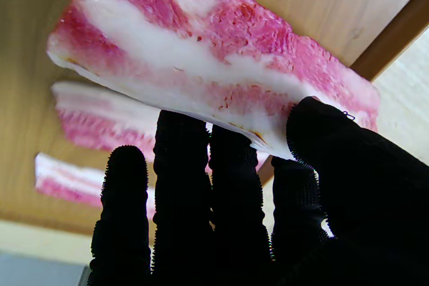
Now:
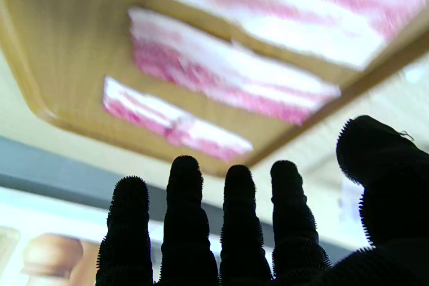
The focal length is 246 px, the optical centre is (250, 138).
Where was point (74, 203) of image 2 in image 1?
out of view
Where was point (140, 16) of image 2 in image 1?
[66, 88]
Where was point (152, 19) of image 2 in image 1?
[78, 90]
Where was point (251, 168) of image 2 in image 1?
hidden
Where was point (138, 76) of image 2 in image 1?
[72, 149]
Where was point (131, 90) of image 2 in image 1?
[65, 164]
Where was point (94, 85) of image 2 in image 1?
[23, 165]
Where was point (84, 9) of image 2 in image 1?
[3, 87]
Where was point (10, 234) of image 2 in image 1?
out of view
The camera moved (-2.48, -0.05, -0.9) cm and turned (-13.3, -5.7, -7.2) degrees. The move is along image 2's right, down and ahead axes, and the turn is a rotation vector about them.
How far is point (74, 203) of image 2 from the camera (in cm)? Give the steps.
Match in image 1: out of view, so can't triangulate
Depth by eye ≈ 41.4 cm
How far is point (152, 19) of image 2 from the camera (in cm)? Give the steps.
Match in image 1: (78, 90)
Lens distortion: small
Corrected for the turn = (78, 90) rotated by (13.3, 5.7, 7.2) degrees = (111, 11)
Disparity in x = 111 − 152 = -41 px
Pixels from centre = 111 − 250 = -139 px
Depth = (focal length × move right − pixels from centre × move ahead) ÷ disparity = (246 × (-2.48) − (-139) × (-0.9)) ÷ (-41) = (-610.08 − 125.1) ÷ (-41) = -735.18 ÷ (-41) = 17.9 cm
